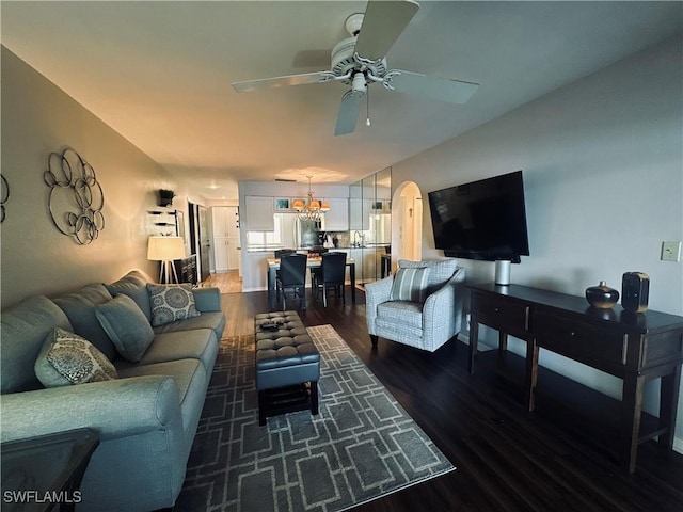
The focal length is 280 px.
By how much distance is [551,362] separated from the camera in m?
2.41

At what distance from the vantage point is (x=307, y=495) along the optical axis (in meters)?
1.39

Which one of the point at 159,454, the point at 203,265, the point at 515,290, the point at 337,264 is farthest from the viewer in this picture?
the point at 203,265

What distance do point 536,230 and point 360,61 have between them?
211cm

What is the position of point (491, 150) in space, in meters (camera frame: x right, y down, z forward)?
(1.54, -1.08, 2.89)

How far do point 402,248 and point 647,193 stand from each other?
378 cm

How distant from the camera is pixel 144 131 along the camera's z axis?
3.04m

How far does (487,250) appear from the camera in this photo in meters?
2.80

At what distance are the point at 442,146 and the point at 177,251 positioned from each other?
12.3 ft

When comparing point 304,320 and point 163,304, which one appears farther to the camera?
point 304,320

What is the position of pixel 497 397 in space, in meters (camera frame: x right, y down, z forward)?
(1.22, 1.10, 2.19)

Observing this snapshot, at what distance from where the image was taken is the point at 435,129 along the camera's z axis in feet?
10.1

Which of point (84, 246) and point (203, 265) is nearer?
point (84, 246)

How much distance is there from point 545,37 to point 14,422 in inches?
120

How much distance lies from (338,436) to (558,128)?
9.38 feet

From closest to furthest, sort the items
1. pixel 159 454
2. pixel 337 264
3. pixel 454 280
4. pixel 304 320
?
pixel 159 454, pixel 454 280, pixel 304 320, pixel 337 264

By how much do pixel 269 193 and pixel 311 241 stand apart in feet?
4.87

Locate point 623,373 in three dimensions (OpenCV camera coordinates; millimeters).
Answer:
(1496, 625, 1490)

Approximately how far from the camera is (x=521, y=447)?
1691mm

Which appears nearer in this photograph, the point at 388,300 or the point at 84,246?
the point at 84,246

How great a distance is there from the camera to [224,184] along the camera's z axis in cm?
639

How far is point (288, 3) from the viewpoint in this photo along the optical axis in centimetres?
133

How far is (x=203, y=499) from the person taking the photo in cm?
138
